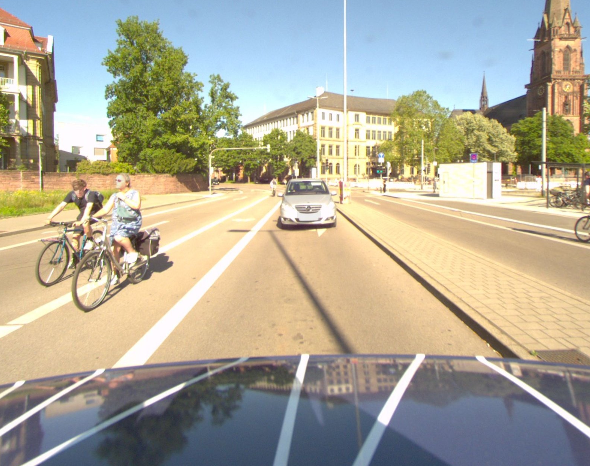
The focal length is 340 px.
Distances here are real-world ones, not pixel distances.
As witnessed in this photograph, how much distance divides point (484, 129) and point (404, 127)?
17.6 m

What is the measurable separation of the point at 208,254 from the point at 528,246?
7717 mm

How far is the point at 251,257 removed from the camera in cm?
765

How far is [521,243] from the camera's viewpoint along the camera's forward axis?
8.65m

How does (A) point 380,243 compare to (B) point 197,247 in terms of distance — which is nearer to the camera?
(A) point 380,243

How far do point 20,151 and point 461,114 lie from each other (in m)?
79.2

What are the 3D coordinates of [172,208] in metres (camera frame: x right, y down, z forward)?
(-7.86, -1.69, 22.37)

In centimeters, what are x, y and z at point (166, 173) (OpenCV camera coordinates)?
(-1428, -672, 3808)

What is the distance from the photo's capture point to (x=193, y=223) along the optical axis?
1400 cm

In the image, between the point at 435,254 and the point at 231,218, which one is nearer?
the point at 435,254

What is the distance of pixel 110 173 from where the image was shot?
106ft

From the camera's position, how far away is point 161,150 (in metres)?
38.8

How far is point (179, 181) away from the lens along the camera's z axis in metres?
40.3

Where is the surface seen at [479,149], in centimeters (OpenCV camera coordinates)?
(3936, -1778, 6945)

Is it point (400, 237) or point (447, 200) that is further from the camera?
point (447, 200)

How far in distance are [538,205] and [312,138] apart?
5855 cm

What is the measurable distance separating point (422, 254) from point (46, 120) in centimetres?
5625

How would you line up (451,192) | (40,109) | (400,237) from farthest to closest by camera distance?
(40,109), (451,192), (400,237)

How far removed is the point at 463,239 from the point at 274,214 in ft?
30.1

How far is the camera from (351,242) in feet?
29.7

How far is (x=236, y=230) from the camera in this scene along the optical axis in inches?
467

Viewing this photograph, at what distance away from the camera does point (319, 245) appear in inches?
340

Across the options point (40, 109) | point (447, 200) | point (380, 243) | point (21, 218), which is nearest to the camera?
point (380, 243)
